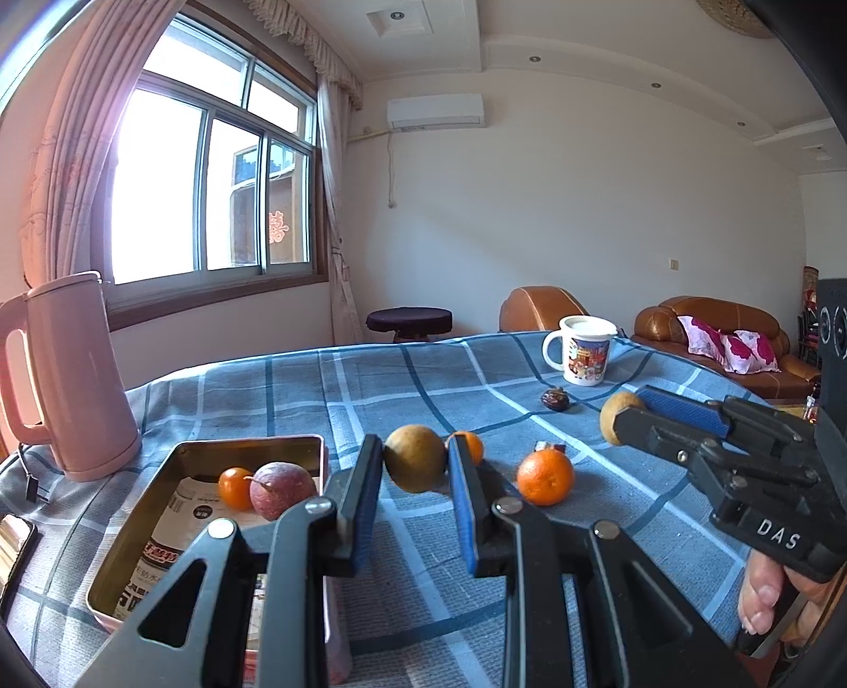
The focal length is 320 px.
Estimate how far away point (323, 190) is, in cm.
214.7
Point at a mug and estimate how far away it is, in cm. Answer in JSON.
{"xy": [586, 335], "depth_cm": 44.1}
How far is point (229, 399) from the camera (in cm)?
38.2
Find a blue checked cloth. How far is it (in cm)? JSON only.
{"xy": [422, 624], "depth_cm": 13.9}
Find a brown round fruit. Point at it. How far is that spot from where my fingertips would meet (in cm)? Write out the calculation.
Where the fingertips would meet: at (413, 446), depth ≈ 13.1 cm
Brown round fruit: at (416, 457), depth ≈ 11.3 cm
Ahead = object depth - fingertip depth = 11.3 - 13.1 = -1.8 cm
Right of the fingertips ≈ 0.1 cm
Down from the fingertips ≈ 0.0 cm
Distance = sqrt(ahead^2 + right^2 + down^2) = sqrt((-1.8)^2 + 0.1^2 + 0.0^2) = 1.8 cm
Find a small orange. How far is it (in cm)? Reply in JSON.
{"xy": [545, 474], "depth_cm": 22.3}
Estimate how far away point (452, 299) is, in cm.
255.8
